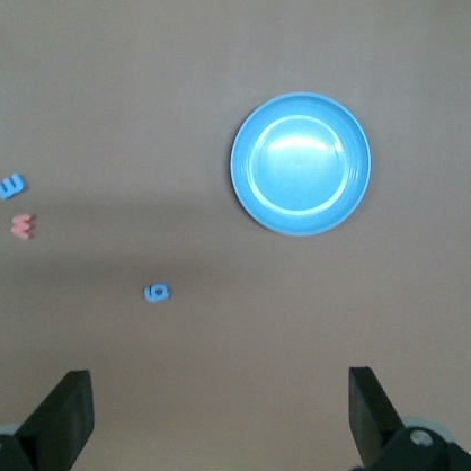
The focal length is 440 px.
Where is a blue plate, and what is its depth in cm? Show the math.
Location: (301, 152)
Opposite edges: (300, 92), (300, 234)
Apparent size = 234 − 92 = 142 px
Actual size ≈ 19.7 cm
Distance from the camera = focal length × actual size ÷ apparent size = 440 × 19.7 ÷ 142 = 61.0 cm
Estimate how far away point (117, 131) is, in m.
0.607
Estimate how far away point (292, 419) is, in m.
0.685
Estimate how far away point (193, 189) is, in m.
0.625
